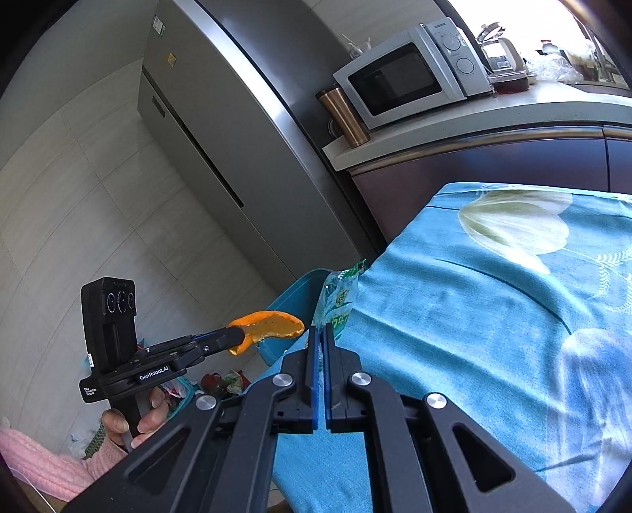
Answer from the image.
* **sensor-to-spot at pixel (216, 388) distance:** 129 cm.
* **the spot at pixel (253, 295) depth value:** 158 cm.
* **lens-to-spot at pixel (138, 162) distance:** 104 cm.
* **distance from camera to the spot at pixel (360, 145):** 63 cm.
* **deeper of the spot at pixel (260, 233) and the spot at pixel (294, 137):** The spot at pixel (260, 233).
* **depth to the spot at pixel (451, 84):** 42 cm.
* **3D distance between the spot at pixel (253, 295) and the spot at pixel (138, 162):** 117 cm.
